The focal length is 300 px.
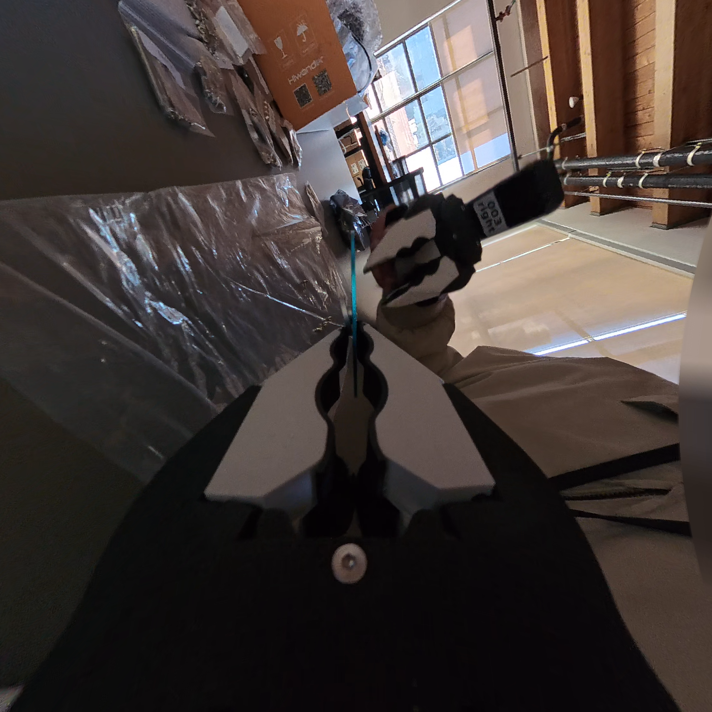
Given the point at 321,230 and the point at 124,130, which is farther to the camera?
the point at 321,230

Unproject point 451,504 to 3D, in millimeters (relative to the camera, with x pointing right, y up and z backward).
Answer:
(20, -31, -63)

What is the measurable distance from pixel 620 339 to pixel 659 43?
2.575 metres

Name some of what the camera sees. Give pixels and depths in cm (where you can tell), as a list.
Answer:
- crinkled clear bag (161,277)
- grey table (58,115): 10.7 cm
- thin blue disc (353,293)

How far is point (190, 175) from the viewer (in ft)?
0.539

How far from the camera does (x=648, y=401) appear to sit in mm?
299

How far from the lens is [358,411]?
0.294 metres

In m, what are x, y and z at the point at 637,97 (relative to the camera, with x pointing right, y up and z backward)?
(3.104, 2.846, -3.292)

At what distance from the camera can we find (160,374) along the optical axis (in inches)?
4.49

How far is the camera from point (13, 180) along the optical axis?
0.293 ft

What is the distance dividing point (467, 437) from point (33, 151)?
0.160 meters

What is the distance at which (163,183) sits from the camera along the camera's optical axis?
0.145 meters

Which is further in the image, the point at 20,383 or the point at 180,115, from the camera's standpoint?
the point at 180,115

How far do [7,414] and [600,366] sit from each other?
0.467 m

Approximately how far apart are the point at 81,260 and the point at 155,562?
3.93 inches

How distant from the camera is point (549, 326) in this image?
274.2 centimetres

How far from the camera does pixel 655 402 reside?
29.5 centimetres

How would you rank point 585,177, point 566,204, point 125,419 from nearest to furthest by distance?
point 125,419 < point 585,177 < point 566,204
